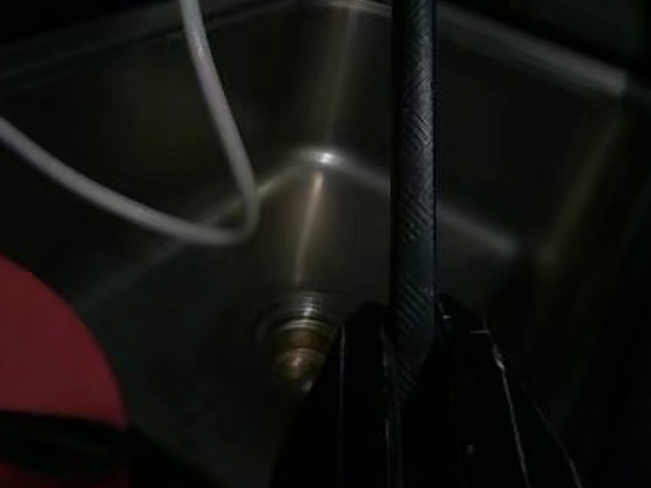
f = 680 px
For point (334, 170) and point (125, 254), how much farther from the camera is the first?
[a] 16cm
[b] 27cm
[a] 16cm
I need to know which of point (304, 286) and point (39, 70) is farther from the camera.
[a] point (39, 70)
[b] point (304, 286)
[b] point (304, 286)
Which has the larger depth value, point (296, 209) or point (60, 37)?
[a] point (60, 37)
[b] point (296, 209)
[b] point (296, 209)
